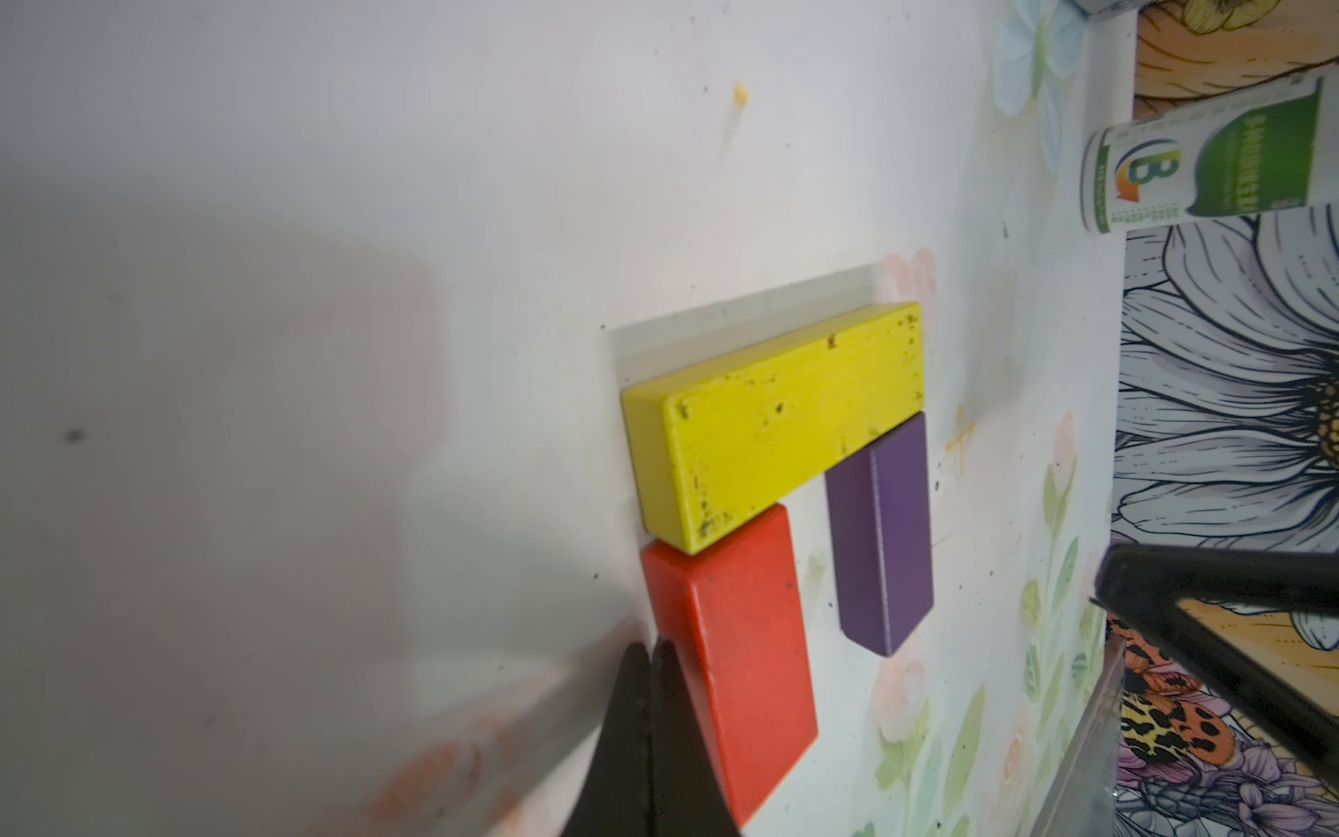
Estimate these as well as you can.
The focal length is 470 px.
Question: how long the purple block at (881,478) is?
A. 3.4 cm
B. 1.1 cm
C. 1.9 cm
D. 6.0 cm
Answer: D

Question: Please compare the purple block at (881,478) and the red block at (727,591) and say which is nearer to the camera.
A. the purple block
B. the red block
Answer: B

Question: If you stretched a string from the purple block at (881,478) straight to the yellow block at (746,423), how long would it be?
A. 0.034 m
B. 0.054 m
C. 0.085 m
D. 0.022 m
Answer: B

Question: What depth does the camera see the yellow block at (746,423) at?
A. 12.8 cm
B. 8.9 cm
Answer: B

